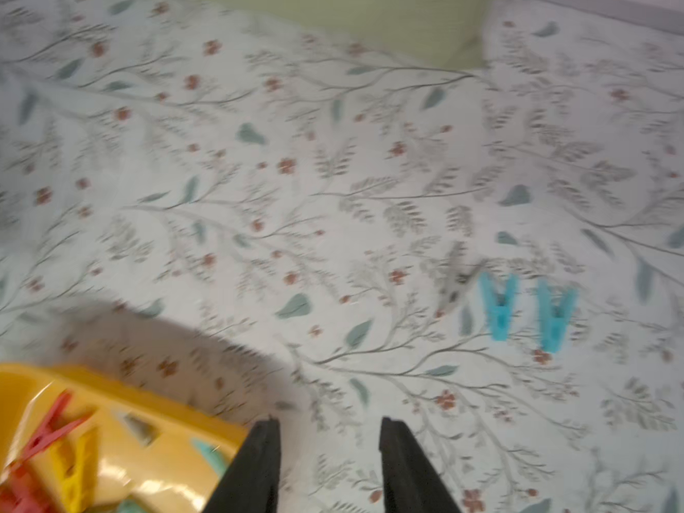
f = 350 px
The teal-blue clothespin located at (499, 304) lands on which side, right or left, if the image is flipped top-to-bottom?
Right
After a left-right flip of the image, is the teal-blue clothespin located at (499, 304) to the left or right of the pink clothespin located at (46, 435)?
Left
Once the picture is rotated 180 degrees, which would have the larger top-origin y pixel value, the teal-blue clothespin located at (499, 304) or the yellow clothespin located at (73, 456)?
The teal-blue clothespin
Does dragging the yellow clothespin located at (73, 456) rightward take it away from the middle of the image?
No
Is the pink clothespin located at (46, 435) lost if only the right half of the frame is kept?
Yes
